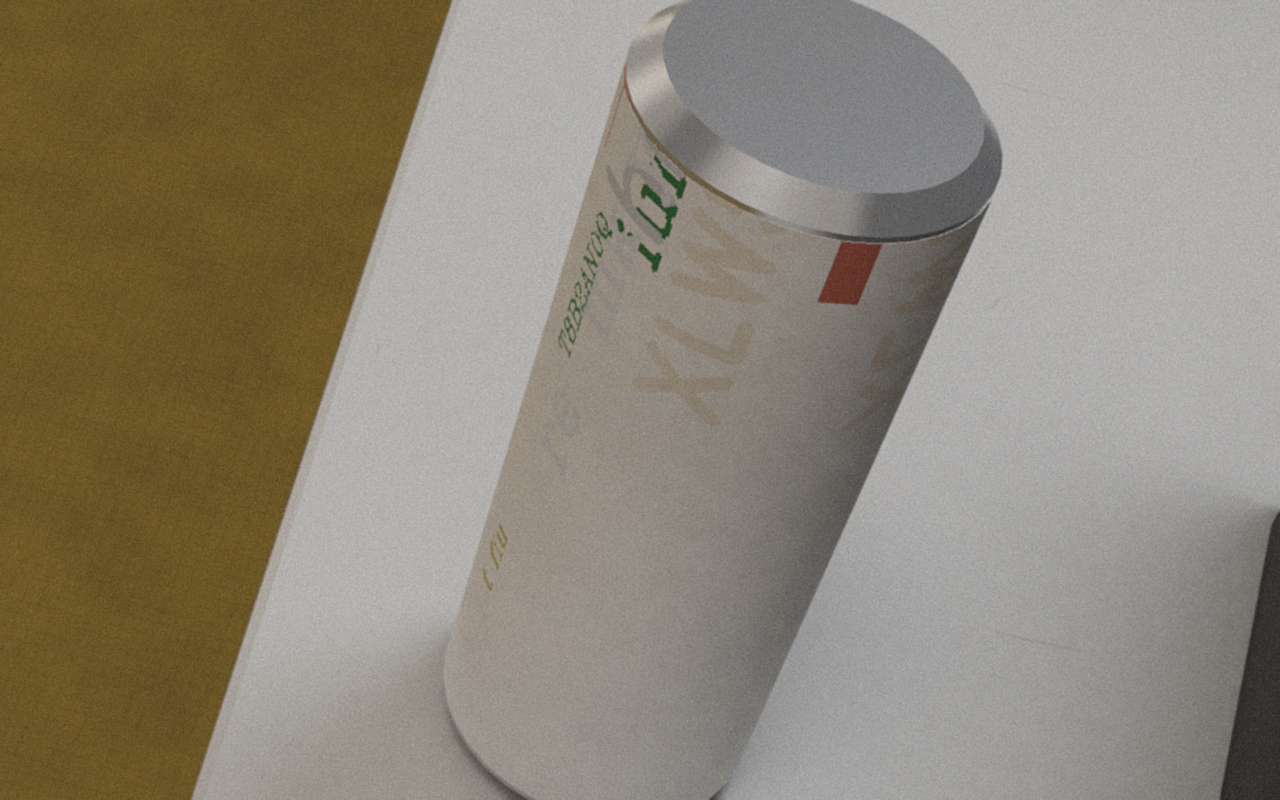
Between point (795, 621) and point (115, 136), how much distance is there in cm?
151.0

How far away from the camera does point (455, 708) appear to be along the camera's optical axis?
397 mm

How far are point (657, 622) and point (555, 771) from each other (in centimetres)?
4.0

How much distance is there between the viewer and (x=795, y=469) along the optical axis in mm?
339

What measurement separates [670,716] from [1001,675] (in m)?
0.09

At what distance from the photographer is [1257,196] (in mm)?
580

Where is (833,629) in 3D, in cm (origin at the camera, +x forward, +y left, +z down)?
(44.1, -3.5, 4.2)

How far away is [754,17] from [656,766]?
122mm

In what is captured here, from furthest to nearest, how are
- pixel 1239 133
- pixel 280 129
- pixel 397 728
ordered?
pixel 280 129
pixel 1239 133
pixel 397 728

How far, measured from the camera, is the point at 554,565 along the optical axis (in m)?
0.36

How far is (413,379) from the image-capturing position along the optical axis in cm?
46.1

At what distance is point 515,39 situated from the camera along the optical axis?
550 mm

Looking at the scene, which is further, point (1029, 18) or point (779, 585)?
point (1029, 18)

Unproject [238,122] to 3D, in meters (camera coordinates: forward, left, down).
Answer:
(1.857, 0.307, -0.212)

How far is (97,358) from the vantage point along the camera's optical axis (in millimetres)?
1637

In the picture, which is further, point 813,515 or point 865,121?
point 813,515

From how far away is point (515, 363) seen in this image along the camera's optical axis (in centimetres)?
47.2
